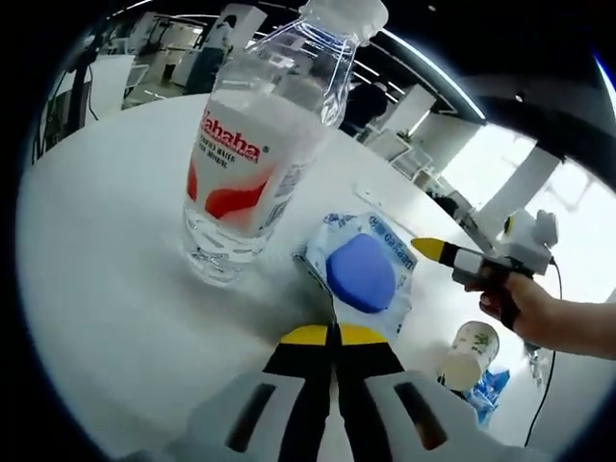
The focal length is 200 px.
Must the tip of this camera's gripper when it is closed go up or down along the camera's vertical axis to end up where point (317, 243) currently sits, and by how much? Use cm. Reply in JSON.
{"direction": "up", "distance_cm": 4.5}

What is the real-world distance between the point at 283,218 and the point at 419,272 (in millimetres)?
227

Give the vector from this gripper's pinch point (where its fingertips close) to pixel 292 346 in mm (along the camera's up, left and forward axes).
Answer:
(-1, 14, -39)

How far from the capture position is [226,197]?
7.3 centimetres

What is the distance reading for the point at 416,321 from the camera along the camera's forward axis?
0.213m

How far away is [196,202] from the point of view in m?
0.078

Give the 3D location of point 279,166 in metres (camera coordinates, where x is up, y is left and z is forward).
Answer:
(0.025, 0.017, 0.068)

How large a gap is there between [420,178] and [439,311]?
10.740 ft

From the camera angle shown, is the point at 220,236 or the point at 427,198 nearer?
the point at 220,236

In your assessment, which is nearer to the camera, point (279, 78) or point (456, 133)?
point (279, 78)

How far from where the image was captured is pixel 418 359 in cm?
17.2

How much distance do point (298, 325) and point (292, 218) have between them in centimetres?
11.9

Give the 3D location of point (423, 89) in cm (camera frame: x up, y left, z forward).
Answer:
(391.1, -253.6, 388.7)

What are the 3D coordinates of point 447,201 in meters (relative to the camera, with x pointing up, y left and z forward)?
(0.467, -1.589, 2.339)

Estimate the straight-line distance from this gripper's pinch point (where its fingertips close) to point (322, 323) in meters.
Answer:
0.031

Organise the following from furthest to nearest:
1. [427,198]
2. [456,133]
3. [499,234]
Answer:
[456,133], [499,234], [427,198]

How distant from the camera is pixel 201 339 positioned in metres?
0.093

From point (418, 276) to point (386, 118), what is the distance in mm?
5572

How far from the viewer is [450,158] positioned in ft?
12.118

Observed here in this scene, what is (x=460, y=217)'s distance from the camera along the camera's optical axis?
2.392 metres

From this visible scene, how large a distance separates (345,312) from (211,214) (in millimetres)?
108

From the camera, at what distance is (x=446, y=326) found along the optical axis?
0.795 ft

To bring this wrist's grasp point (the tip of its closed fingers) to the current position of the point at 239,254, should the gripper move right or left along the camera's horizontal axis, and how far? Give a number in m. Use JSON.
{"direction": "left", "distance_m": 0.043}

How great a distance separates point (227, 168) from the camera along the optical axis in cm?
6.5

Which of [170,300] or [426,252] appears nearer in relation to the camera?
[170,300]

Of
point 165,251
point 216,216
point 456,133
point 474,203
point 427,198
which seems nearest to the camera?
point 216,216

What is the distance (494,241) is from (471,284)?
2813 mm
